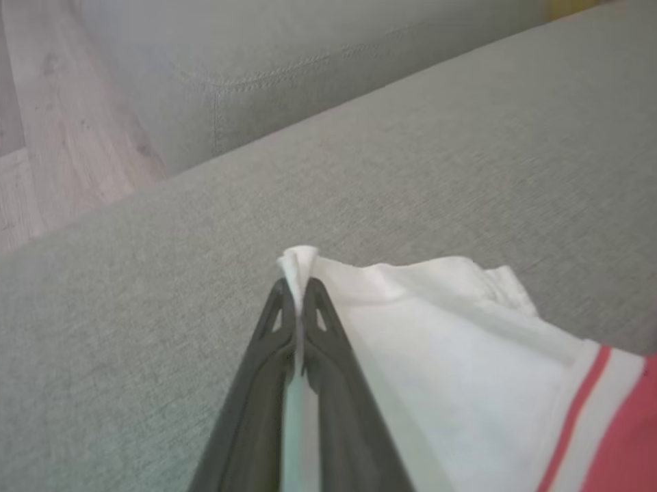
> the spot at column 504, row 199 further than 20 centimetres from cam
nope
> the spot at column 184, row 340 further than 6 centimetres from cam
yep
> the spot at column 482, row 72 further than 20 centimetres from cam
yep
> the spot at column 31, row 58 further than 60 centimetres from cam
yep
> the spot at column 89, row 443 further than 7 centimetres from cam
yep
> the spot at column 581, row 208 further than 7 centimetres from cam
yep
